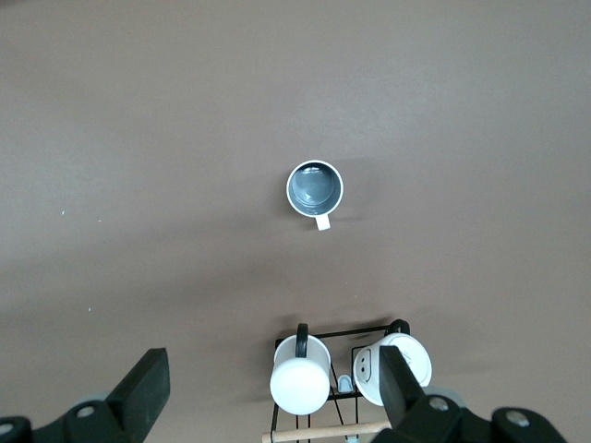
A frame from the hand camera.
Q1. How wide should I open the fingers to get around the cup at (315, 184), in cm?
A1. Approximately 9.5 centimeters.

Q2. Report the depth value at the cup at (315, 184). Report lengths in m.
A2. Approximately 0.602 meters.

